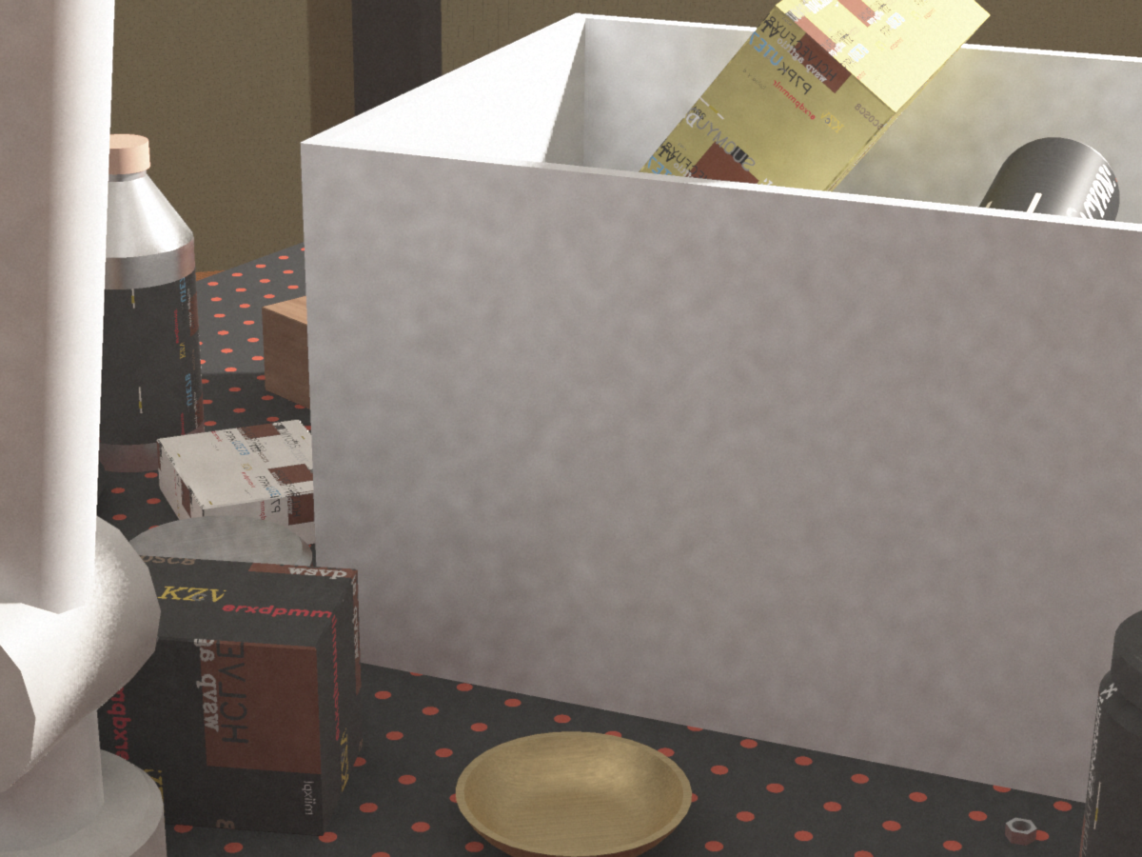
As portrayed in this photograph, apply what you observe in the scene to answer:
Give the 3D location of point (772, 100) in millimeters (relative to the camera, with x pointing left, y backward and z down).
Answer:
(-76, -786, -123)

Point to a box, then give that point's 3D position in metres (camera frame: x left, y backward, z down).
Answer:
(242,474), at (0.156, -0.992, 0.022)

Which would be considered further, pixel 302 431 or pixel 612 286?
pixel 302 431

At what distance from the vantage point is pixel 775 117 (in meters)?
0.788

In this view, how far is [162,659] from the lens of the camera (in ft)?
2.401

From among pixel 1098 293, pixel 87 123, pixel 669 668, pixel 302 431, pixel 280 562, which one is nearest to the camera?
pixel 87 123

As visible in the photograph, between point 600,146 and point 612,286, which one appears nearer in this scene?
point 612,286

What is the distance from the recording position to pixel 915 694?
0.788 meters

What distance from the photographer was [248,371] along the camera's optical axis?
120.6cm

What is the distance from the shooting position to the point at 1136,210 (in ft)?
3.240

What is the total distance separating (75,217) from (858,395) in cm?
29.3

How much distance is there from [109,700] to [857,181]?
47.4 centimetres

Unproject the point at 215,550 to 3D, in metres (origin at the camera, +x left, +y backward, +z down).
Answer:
(0.152, -0.894, 0.052)

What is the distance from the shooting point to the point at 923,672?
78.3 centimetres

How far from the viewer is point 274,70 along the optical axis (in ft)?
13.102

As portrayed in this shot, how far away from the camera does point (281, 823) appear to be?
0.750 metres

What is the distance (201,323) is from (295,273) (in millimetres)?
114

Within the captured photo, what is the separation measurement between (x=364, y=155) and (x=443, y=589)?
18.0 centimetres

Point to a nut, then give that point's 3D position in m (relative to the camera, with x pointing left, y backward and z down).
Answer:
(1020, 831), at (-0.161, -0.749, 0.145)
